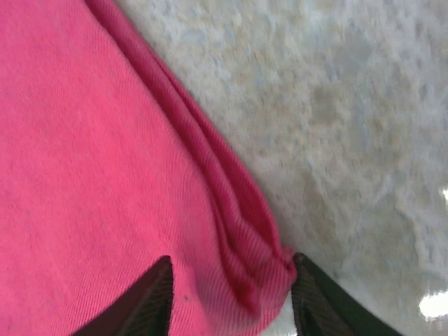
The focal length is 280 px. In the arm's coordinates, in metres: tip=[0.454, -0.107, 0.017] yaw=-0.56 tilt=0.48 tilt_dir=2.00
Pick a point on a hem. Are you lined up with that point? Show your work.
Hem: at (210, 165)
Where the gripper would land: (232, 269)
Gap right in the image ~ -0.010 m
Gap up in the image ~ 0.035 m
Image right, in the arm's axes = (cos(yaw), sin(yaw)) = (cos(-0.56), sin(-0.56)) = (0.847, -0.531)
Image up, in the arm's axes = (-sin(yaw), cos(yaw)) = (0.531, 0.847)
Move = gap right * image right + gap up * image up = -0.010 * (0.847, -0.531) + 0.035 * (0.531, 0.847) = (0.010, 0.035) m
New position = tip + move = (0.454, -0.107) + (0.010, 0.035) = (0.464, -0.072) m
Distance to move = sqrt(0.010**2 + 0.035**2) = 0.036 m
Lined up (within 0.02 m)? 0.036 >= 0.02, so no
